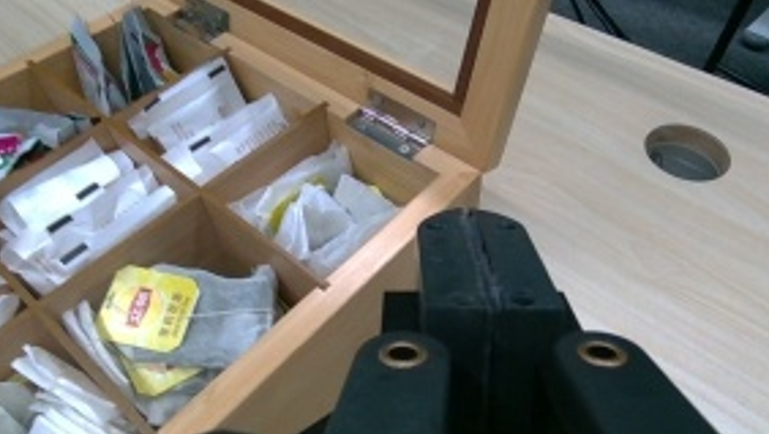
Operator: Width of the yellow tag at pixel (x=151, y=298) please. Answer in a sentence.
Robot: Edge to edge, the yellow tag at pixel (x=151, y=298) spans 3.2 cm.
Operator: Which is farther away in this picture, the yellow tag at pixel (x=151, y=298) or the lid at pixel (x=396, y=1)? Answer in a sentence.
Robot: In terms of distance to the camera, between the yellow tag at pixel (x=151, y=298) and the lid at pixel (x=396, y=1) the larger belongs to the lid.
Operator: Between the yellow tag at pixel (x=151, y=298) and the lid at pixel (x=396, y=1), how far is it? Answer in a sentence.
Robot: The distance separating the lid at pixel (x=396, y=1) and the yellow tag at pixel (x=151, y=298) is roughly 15.4 cm.
